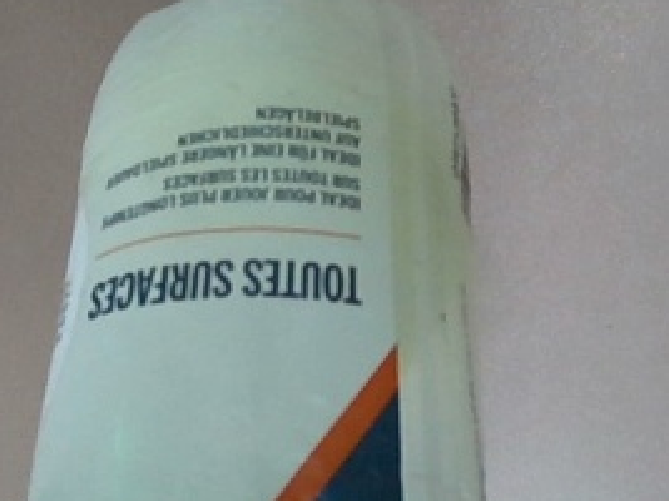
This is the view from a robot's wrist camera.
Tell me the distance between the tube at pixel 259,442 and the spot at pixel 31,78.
Straight line: 19.2 cm.
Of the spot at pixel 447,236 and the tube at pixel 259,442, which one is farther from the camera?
Looks like the spot at pixel 447,236.
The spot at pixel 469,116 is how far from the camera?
Depth: 28.3 cm.
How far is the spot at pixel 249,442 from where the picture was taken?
The depth is 12.3 cm.
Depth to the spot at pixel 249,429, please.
Roughly 12.4 cm.
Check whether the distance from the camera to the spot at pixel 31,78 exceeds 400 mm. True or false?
False.
